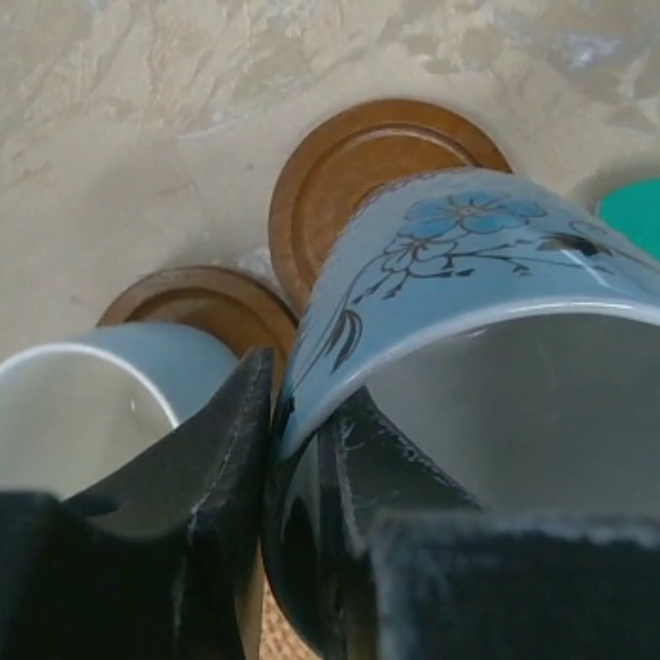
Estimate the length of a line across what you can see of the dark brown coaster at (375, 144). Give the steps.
Physical size ~ 9.8 cm
Opposite edges: (270, 245), (460, 117)
Size in pixels = sqrt((460 - 270)**2 + (245 - 117)**2) = 229 px
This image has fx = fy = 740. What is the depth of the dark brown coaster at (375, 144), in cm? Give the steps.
Depth = focal length * physical size / size in pixels = 740 * 9.8 / 229 = 31.7 cm
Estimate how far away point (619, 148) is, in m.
0.306
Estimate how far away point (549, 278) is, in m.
0.097
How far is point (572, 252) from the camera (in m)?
0.105
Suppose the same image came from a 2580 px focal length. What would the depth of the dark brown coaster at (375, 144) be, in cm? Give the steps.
Depth = focal length * physical size / size in pixels = 2580 * 9.8 / 229 = 110.4 cm
